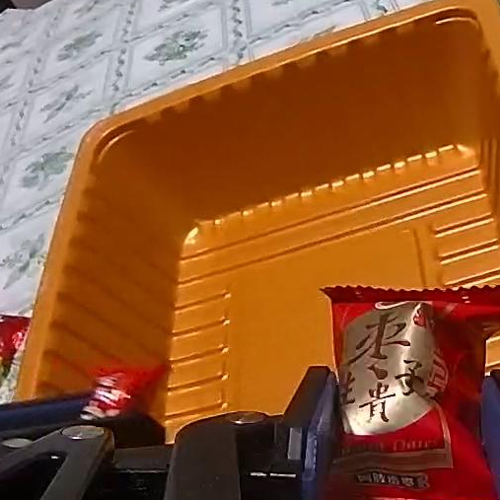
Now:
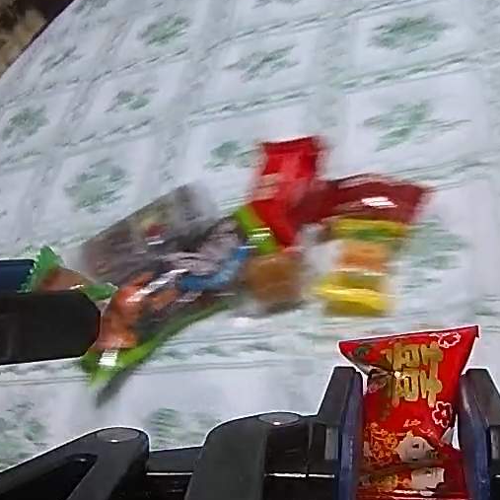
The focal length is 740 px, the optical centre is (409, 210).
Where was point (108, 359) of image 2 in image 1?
out of view
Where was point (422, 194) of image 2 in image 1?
[23, 326]
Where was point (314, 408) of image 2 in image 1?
out of view
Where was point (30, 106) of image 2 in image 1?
out of view
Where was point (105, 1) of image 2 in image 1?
out of view
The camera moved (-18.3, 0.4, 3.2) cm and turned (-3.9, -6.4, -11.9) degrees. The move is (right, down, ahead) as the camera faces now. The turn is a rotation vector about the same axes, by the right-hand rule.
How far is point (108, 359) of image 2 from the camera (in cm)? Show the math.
Match in image 1: out of view, so can't triangulate
Depth ≈ 32.0 cm
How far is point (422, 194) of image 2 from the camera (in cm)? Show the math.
Match in image 1: (23, 326)
Lens distortion: too large to triangulate
Depth ≈ 35.7 cm
